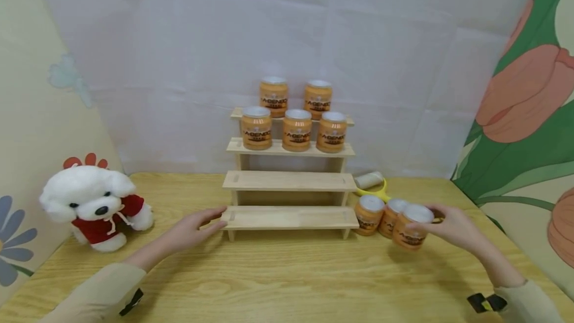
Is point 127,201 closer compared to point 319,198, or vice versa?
point 127,201

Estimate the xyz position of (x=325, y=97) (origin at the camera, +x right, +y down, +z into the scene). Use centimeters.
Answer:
(9.1, -16.4, 55.3)

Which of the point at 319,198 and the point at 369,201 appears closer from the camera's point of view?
the point at 369,201

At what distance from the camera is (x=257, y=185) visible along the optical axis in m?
0.539

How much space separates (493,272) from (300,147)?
42.2 cm

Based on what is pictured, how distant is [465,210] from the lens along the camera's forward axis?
2.104 ft

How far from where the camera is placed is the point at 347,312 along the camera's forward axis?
0.410m

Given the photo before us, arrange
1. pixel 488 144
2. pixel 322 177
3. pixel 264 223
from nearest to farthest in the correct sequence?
pixel 264 223, pixel 322 177, pixel 488 144

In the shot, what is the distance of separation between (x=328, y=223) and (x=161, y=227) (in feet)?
1.200

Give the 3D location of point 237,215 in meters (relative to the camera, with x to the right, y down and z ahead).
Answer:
(-0.106, 0.127, 0.530)

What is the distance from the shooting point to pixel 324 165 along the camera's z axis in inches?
28.74

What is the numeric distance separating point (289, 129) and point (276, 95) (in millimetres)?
93

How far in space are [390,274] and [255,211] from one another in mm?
318

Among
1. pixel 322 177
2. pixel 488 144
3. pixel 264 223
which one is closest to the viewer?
pixel 264 223

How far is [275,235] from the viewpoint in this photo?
0.543 meters

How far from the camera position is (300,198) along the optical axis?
0.664 metres

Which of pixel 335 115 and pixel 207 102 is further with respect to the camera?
pixel 207 102

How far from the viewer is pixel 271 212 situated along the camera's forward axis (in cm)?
54.0

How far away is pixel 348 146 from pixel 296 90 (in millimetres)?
203

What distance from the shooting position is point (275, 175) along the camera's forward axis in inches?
22.22

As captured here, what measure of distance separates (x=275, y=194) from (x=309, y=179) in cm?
15.3

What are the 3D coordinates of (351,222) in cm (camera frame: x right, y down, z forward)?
(14.7, 15.3, 53.3)

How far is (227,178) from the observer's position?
548 millimetres
